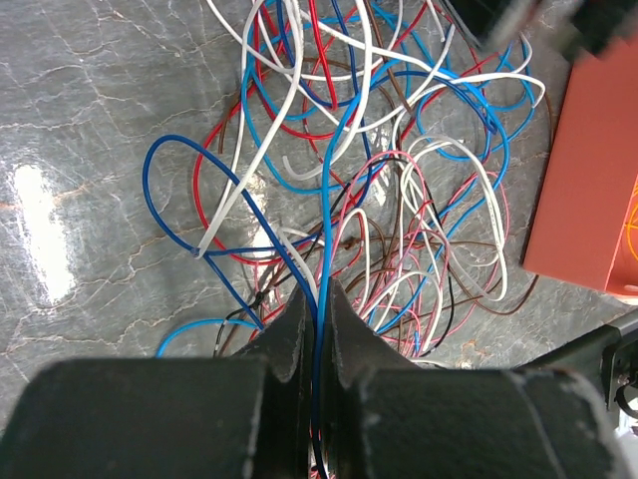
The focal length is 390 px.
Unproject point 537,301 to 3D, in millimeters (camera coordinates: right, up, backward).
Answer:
(170, -48, -309)

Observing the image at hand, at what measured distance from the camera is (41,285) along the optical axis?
0.520 ft

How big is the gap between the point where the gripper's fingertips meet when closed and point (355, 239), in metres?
0.074

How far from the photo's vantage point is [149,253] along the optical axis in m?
0.175

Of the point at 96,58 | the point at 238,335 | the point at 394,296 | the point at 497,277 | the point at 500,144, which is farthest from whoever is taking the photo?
the point at 497,277

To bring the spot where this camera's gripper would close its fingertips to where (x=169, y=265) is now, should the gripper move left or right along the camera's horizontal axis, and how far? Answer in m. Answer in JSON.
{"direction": "left", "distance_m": 0.070}

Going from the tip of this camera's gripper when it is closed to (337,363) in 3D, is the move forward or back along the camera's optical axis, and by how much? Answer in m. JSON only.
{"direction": "back", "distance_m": 0.076}

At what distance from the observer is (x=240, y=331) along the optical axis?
0.657 ft

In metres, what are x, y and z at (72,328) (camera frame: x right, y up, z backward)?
(-0.109, -0.038, -0.166)

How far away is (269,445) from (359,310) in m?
0.182

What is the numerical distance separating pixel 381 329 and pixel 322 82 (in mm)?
145

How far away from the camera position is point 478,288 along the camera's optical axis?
10.81 inches

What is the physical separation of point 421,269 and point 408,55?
12.5cm

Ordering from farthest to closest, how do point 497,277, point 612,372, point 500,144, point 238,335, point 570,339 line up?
point 612,372
point 570,339
point 497,277
point 500,144
point 238,335

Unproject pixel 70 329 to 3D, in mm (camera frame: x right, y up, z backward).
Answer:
(-109, -38, -166)

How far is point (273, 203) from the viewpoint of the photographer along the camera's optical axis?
19.5cm

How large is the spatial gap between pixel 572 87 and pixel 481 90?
0.082 metres

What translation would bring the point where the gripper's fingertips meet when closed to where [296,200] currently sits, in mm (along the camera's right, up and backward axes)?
(-13, 40, -52)

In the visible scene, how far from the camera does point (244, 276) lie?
0.644ft

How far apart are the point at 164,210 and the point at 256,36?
0.089m

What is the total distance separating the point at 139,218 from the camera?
6.71 inches

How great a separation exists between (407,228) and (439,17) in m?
0.122

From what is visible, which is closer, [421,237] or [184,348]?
[184,348]

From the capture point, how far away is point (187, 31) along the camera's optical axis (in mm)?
166

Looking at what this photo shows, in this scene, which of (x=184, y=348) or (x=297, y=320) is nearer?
(x=297, y=320)

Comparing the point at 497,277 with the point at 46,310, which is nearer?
the point at 46,310

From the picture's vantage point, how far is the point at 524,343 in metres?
0.311
